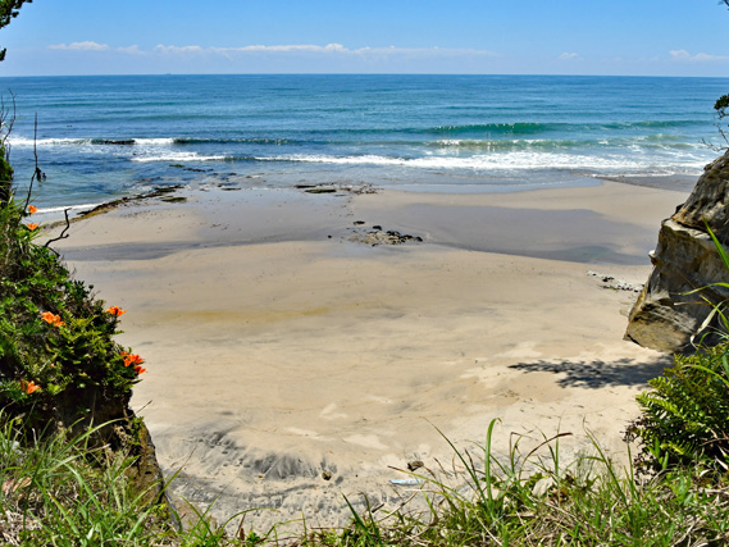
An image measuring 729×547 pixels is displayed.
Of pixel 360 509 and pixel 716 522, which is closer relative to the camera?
pixel 716 522

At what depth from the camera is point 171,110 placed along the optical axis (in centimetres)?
5149

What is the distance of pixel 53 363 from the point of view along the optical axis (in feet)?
11.7

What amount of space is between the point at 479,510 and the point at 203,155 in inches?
1114

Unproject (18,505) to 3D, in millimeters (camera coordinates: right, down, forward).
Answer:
(-1392, 934, 2471)

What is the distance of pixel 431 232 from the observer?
14513mm

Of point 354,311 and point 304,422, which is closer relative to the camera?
point 304,422

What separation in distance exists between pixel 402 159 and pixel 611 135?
1543cm

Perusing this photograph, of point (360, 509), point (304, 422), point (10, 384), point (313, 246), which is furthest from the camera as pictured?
point (313, 246)

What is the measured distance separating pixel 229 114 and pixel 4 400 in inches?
1849

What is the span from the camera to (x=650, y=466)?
10.1 feet

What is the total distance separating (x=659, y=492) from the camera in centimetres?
264

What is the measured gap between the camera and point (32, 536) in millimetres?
2338

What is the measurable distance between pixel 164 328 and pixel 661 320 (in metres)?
6.64

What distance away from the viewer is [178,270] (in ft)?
38.5

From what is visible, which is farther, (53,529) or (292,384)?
(292,384)

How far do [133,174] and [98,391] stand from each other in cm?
2177

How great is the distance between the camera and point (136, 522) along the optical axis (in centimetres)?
250

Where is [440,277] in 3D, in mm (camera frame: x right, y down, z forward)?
(1377, 70, 11032)

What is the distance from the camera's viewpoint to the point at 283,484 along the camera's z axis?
4680mm

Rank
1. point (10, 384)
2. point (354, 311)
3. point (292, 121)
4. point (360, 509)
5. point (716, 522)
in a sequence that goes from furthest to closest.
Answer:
point (292, 121)
point (354, 311)
point (360, 509)
point (10, 384)
point (716, 522)

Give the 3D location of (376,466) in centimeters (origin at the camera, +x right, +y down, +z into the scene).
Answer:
(9, 155, 486)

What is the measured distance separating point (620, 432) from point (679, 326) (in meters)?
2.76
